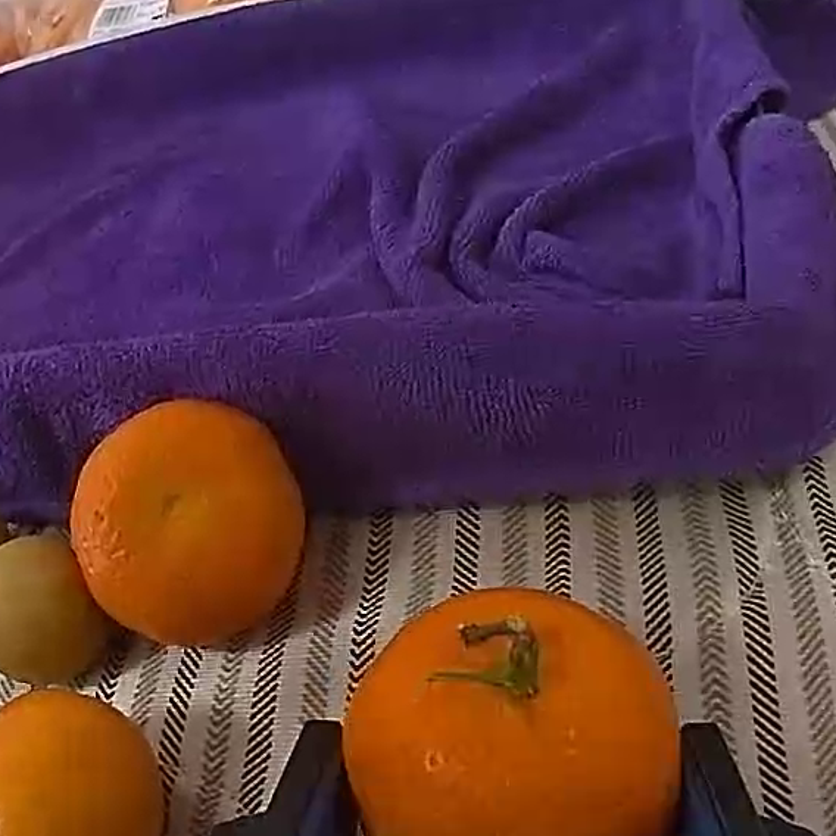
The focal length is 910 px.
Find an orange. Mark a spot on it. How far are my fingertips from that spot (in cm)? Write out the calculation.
Where the fingertips would meet: at (517, 766), depth ≈ 12.9 cm
Orange: at (512, 755), depth ≈ 9.6 cm
Forward = object depth - fingertip depth = 9.6 - 12.9 = -3.3 cm
Right of the fingertips ≈ -0.1 cm
Down from the fingertips ≈ -1.1 cm
Straight-line distance = √(forward² + right² + down²) = √((-3.3)² + (-0.1)² + (-1.1)²) = 3.5 cm
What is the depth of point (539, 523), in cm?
16.0
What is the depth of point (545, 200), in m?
0.208
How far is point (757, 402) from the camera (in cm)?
14.1
